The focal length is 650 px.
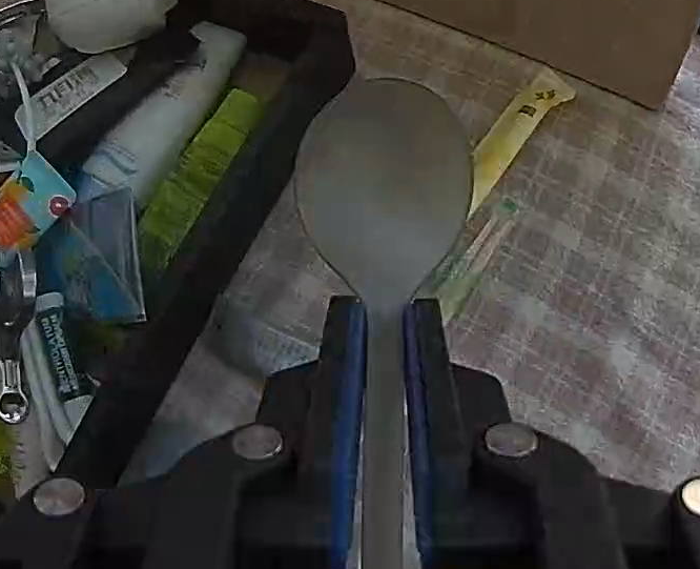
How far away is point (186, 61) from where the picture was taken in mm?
322

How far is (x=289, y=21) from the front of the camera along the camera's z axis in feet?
1.015

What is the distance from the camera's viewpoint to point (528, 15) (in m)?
0.304

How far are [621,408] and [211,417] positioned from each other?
188 millimetres

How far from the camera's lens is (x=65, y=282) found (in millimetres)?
295

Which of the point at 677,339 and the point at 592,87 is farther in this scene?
the point at 592,87

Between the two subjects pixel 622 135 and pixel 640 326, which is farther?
pixel 622 135

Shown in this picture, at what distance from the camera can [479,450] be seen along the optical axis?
3.30 inches

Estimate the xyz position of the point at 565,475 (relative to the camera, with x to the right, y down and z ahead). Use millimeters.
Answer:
(27, 26, 78)

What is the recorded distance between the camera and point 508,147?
0.310 m

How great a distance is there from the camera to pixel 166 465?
29.4 centimetres

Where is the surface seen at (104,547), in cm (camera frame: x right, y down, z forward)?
(-3.1, 3.5, 7.4)

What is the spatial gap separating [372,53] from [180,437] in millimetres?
229

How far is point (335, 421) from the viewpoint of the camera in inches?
3.64

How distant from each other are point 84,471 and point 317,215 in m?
0.204

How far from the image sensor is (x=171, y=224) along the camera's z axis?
317 mm

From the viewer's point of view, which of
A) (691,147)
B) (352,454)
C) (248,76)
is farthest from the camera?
(248,76)

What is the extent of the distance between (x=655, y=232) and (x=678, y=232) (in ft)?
0.041

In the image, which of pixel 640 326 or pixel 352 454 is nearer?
pixel 352 454

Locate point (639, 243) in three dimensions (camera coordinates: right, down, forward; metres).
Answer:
(0.140, -0.016, 0.293)

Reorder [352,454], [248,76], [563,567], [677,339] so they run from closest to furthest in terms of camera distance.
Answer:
[563,567] → [352,454] → [677,339] → [248,76]

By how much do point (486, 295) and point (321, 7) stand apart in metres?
0.164

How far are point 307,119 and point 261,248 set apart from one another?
69 mm
